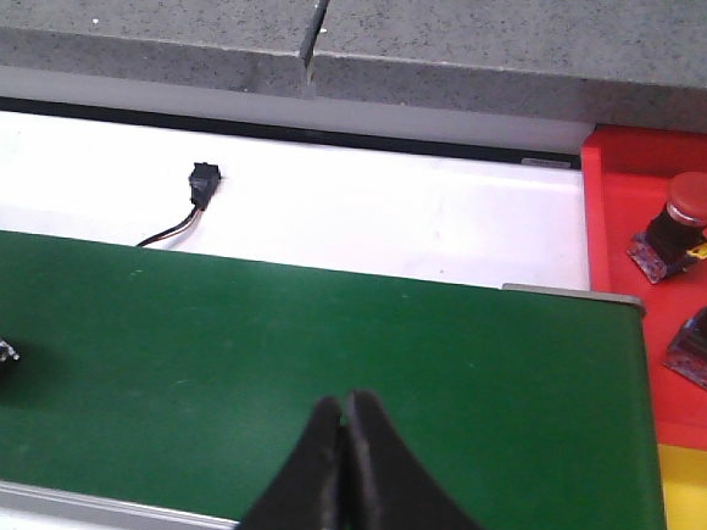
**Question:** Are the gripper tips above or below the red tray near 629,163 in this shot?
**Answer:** below

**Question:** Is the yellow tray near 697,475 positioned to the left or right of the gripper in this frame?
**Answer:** right

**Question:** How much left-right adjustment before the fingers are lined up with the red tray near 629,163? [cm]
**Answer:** 22 to the right

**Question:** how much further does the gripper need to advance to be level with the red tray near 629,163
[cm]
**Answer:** 38

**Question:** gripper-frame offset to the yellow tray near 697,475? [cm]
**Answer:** 20 to the right, 15 down, 18 forward

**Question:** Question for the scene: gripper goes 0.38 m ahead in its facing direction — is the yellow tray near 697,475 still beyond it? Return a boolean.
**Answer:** false

